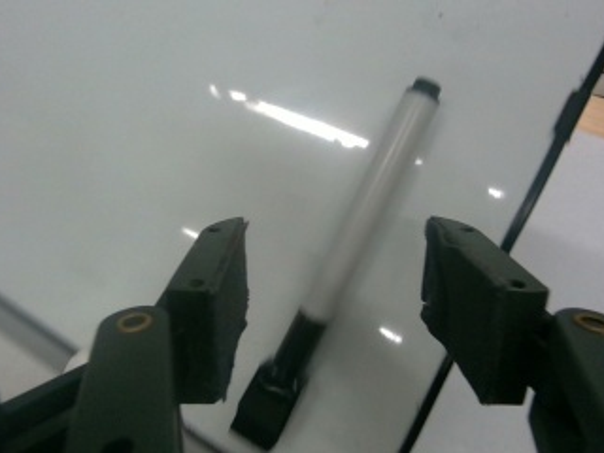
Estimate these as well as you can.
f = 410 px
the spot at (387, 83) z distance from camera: 0.129 meters.
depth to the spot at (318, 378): 0.131 meters.
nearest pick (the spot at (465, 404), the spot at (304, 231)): The spot at (304, 231).
